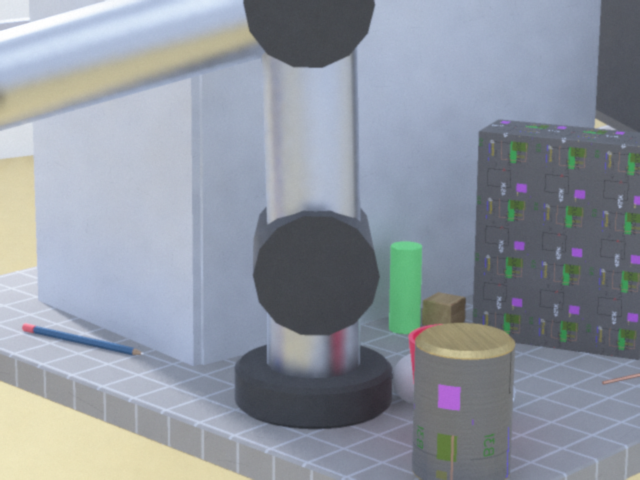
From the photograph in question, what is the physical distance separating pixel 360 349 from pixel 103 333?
276mm

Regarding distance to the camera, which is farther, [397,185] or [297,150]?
[397,185]

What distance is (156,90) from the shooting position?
1622mm

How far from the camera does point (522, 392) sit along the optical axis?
62.69 inches

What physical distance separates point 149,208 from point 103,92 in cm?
19.9

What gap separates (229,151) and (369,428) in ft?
0.92

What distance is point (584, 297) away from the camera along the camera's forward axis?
5.516 ft

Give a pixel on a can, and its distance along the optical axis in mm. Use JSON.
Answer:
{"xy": [463, 403], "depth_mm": 1361}

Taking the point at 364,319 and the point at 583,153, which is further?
the point at 364,319

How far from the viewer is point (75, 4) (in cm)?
169.5

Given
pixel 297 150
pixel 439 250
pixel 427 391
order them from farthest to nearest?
pixel 439 250, pixel 297 150, pixel 427 391

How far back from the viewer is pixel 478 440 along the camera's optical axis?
1.37m

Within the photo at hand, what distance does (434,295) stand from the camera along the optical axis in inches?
69.83

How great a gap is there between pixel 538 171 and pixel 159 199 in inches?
13.30

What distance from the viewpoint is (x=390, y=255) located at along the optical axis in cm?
173.5

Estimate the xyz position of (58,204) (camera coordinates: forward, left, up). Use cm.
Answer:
(177.4, 24.8, 3.4)

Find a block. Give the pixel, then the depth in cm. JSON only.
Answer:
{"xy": [443, 309], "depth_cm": 175.1}

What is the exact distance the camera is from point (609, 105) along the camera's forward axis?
2.21m

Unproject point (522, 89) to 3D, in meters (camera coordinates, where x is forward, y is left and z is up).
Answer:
(1.850, -0.200, 0.149)
